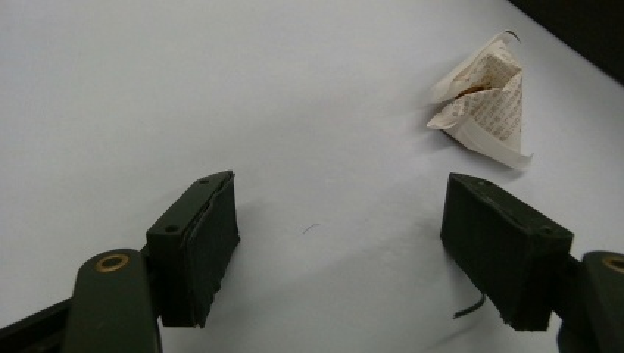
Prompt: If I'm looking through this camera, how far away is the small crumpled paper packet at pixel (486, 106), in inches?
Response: The camera is 4.2 inches from the small crumpled paper packet at pixel (486, 106).

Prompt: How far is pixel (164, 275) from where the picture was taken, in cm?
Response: Looks like 6.4 centimetres.

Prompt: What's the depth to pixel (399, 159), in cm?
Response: That's 11.9 centimetres.

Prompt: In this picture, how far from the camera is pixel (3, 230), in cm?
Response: Its depth is about 10.7 centimetres.

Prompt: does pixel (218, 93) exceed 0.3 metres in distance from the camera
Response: No

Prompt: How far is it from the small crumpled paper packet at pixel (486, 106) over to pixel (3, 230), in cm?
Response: Around 16.8 centimetres, point to point.

